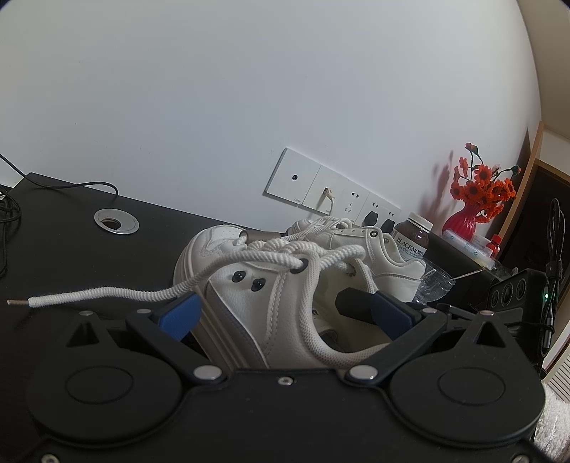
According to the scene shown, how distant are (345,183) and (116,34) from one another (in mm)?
517

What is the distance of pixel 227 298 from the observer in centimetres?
15.3

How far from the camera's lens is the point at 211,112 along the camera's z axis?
0.365 m

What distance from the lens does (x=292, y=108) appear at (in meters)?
0.425

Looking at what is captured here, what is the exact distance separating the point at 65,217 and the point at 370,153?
57.4 centimetres

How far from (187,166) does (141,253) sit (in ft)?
0.607

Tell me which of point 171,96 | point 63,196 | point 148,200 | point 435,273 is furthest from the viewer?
point 435,273

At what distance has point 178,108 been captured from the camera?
0.337m

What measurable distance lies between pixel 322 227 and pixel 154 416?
1.306 feet

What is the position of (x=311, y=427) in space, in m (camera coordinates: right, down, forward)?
(0.005, 0.039, 0.043)

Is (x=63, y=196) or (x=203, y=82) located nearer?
(x=63, y=196)

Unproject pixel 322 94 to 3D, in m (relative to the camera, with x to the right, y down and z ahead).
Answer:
(0.069, -0.249, 0.437)

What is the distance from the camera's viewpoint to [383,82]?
1.583 feet

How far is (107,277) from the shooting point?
7.53 inches

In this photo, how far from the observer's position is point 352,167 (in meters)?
0.552

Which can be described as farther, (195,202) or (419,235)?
(419,235)

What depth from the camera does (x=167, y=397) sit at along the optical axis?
49 mm

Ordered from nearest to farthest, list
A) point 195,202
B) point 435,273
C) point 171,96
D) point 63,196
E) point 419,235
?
point 63,196, point 171,96, point 195,202, point 435,273, point 419,235

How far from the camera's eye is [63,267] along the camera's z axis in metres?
0.167

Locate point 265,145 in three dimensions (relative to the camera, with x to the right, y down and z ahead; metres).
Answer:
(-0.033, -0.146, 0.436)

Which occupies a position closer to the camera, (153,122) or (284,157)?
(153,122)

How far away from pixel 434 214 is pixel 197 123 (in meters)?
0.817

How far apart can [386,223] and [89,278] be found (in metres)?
0.676
